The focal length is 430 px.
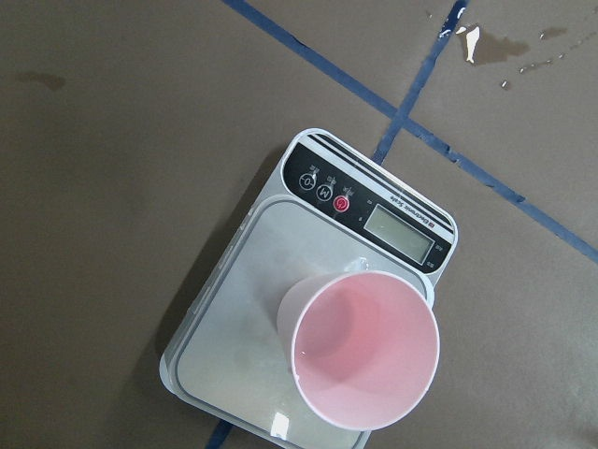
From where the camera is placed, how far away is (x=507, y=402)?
40.2 centimetres

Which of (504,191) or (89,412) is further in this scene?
(504,191)

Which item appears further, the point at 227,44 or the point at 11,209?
the point at 227,44

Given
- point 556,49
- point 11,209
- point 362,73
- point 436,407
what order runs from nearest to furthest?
point 11,209 < point 362,73 < point 436,407 < point 556,49

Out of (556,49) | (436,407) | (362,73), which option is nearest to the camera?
(362,73)

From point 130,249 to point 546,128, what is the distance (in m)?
0.383

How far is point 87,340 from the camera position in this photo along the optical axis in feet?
0.995

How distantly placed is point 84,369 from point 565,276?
427mm

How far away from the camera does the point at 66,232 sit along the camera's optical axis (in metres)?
0.301

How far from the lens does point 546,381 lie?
1.361 ft

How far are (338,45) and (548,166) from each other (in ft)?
0.757

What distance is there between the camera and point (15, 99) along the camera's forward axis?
29.5cm

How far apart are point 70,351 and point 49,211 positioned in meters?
0.097

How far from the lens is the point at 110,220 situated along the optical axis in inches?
12.14

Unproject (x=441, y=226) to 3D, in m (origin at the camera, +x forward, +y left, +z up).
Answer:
(0.366, -0.120, 0.000)

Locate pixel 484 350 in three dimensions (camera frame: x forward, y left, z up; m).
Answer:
(0.396, -0.168, -0.112)

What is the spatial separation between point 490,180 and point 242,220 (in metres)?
0.228

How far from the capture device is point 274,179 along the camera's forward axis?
327 millimetres

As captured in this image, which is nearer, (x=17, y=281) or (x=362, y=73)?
(x=17, y=281)

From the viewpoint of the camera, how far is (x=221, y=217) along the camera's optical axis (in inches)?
12.80

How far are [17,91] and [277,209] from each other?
19.5 centimetres

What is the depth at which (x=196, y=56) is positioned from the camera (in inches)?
12.85

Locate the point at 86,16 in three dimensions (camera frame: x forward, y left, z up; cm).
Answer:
(30.8, 15.1, 15.0)
